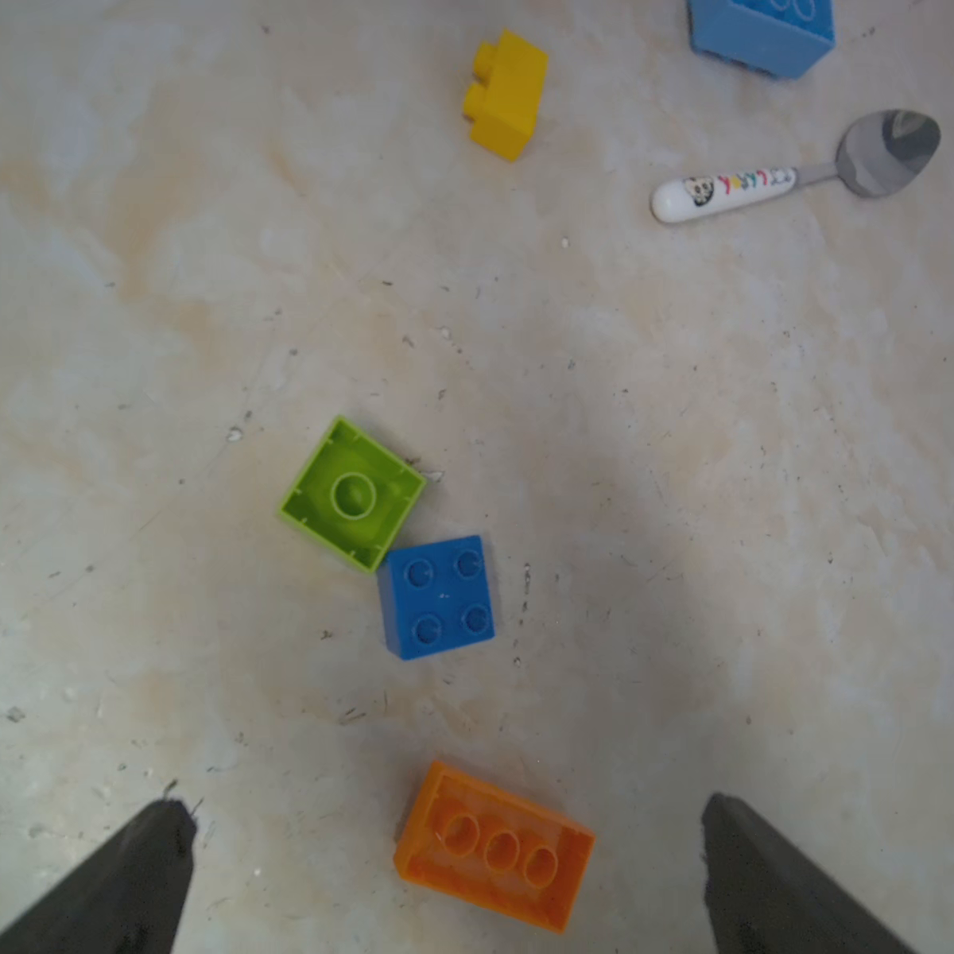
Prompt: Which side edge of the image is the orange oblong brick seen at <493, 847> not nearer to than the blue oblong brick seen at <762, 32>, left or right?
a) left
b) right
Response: b

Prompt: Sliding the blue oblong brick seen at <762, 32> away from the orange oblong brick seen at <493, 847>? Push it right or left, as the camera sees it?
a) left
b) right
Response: b

